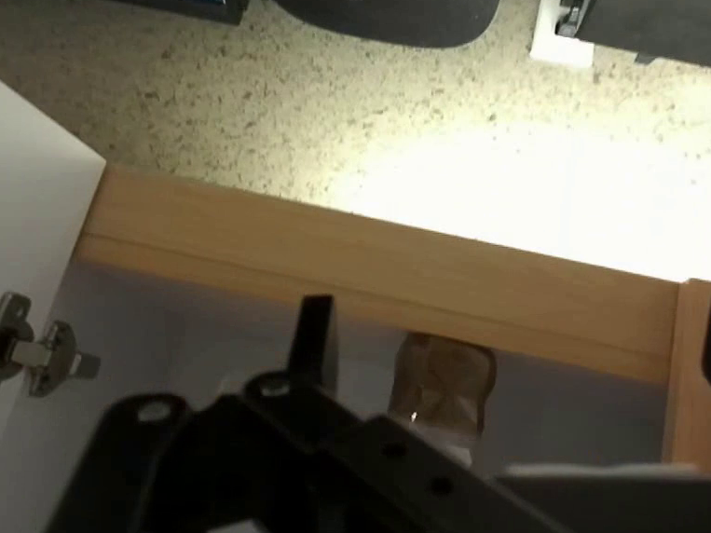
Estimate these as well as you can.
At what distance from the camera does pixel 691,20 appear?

Approximately 63.6 centimetres.

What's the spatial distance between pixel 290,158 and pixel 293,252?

Approximately 33.8 centimetres.

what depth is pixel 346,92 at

Approximately 77.9 centimetres.

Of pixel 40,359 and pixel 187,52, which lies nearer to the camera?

Pixel 40,359.

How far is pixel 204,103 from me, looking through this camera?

Approximately 78.8 centimetres.

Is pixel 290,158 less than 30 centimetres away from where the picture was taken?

No.

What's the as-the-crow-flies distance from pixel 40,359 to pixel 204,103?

Approximately 42.8 centimetres.

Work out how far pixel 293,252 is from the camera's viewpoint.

Approximately 45.1 centimetres.

